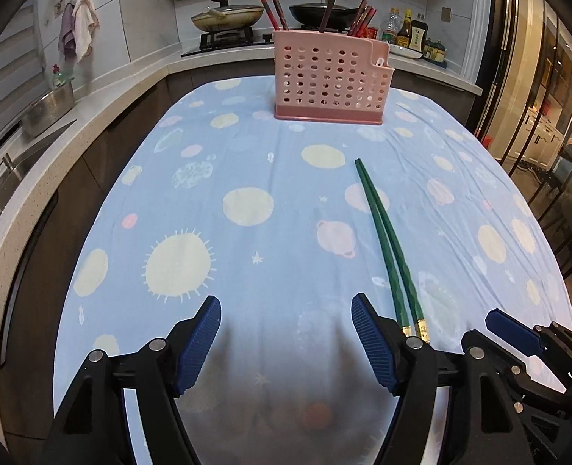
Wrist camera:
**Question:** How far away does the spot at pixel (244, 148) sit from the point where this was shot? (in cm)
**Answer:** Somewhere near 28.2 centimeters.

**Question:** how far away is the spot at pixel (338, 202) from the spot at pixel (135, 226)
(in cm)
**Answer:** Approximately 21.0 centimeters.

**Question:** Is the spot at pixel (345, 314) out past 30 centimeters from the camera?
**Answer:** Nope.

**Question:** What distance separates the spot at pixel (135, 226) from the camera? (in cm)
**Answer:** 20.5 centimeters from the camera.

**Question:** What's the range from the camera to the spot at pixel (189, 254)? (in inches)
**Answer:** I'd estimate 7.4 inches.

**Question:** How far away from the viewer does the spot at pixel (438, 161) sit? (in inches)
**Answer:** Close to 11.2 inches.

